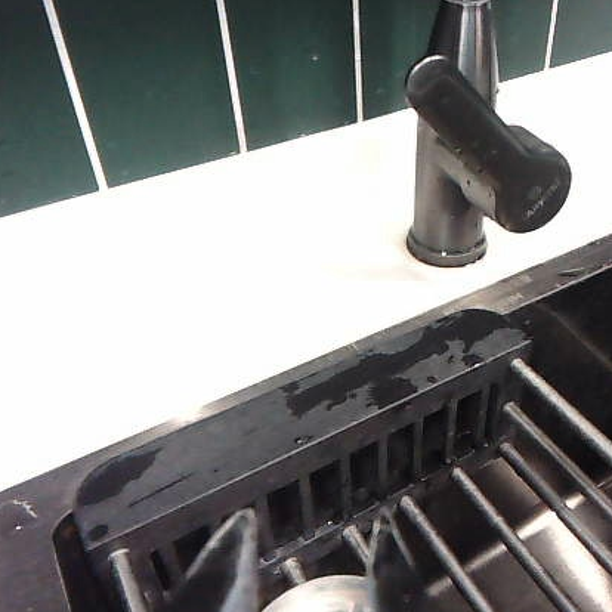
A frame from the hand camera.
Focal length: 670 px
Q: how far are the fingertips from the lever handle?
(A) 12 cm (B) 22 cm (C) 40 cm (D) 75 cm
B
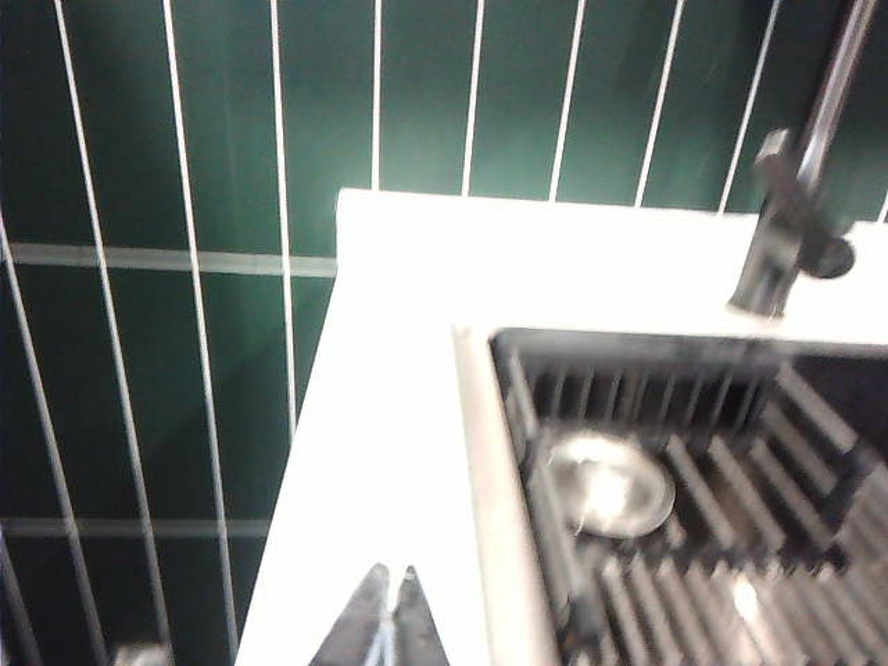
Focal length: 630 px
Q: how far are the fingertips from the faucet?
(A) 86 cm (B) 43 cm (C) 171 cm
B
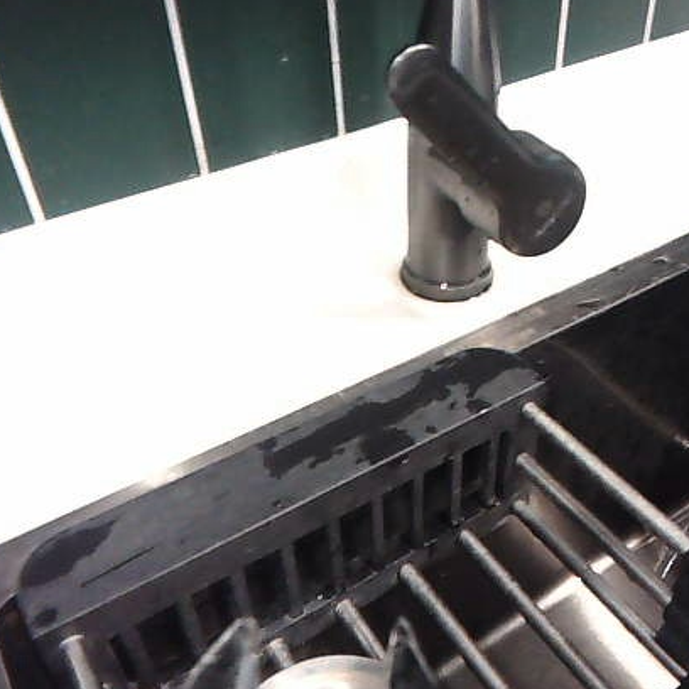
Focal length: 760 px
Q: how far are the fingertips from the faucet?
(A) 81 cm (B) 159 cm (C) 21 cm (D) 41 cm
C
